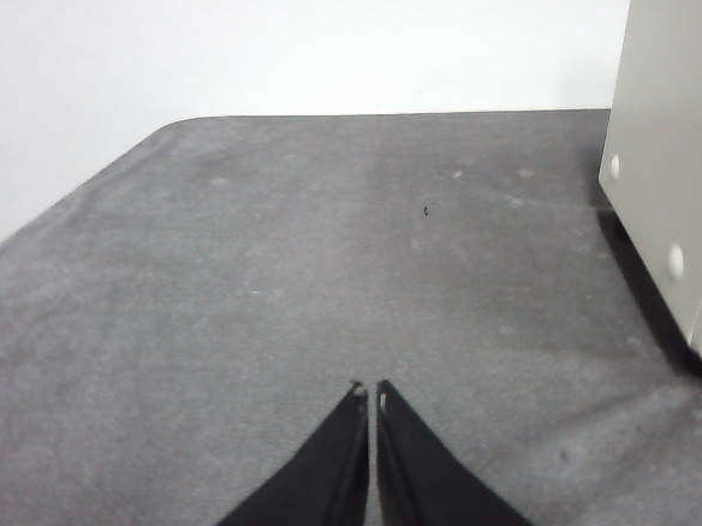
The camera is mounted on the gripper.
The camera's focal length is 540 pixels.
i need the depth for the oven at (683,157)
27.0 cm

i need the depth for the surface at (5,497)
25.6 cm

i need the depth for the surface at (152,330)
35.6 cm

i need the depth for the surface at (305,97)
72.8 cm

